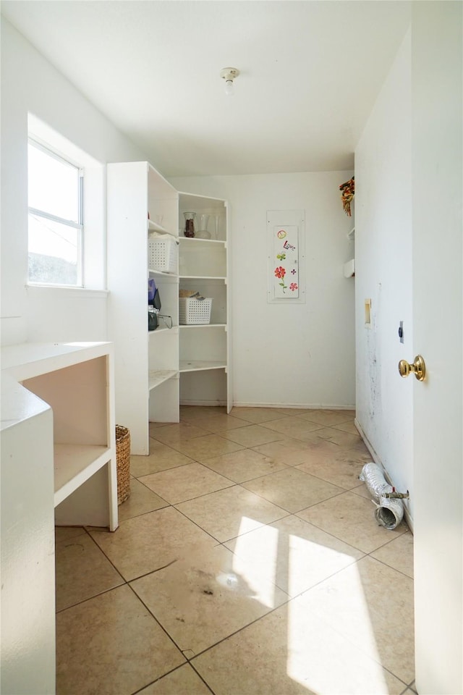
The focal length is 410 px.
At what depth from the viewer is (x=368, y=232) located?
279 centimetres

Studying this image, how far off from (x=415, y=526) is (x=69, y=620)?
1069mm

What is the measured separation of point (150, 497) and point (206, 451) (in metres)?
0.77

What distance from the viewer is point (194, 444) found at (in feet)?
9.87

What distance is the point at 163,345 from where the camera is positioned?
3533mm

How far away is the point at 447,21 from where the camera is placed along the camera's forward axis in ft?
2.40

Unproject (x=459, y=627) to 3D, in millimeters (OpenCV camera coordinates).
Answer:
(384, 472, 686)

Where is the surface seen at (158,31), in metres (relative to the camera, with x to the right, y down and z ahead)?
(-0.34, -1.48, 1.90)

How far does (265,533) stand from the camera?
5.81 feet

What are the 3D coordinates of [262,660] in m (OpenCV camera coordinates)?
(0.09, 0.86, 1.12)

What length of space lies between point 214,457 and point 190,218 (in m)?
2.23

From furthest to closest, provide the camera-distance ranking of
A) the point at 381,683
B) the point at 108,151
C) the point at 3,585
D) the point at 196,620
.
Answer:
1. the point at 108,151
2. the point at 196,620
3. the point at 381,683
4. the point at 3,585

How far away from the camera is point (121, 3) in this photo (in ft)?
5.69

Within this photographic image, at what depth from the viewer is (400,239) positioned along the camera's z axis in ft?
6.48

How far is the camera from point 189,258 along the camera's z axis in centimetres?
415

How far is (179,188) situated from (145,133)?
1114 millimetres

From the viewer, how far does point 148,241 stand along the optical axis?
10.5 ft

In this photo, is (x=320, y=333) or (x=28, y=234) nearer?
(x=28, y=234)

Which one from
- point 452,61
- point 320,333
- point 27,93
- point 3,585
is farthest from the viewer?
point 320,333

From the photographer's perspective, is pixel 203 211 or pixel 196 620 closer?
pixel 196 620

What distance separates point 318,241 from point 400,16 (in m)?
2.23

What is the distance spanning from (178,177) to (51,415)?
4064 millimetres
